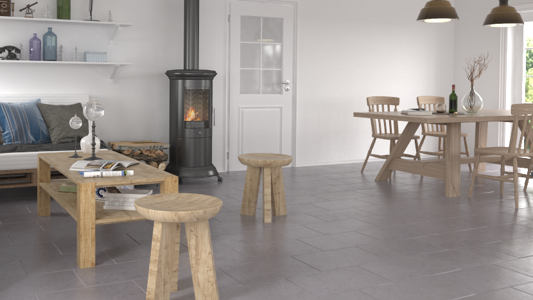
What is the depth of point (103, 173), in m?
3.508
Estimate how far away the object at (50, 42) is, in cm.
565.2
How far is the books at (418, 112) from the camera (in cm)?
574.7
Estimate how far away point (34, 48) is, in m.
5.542
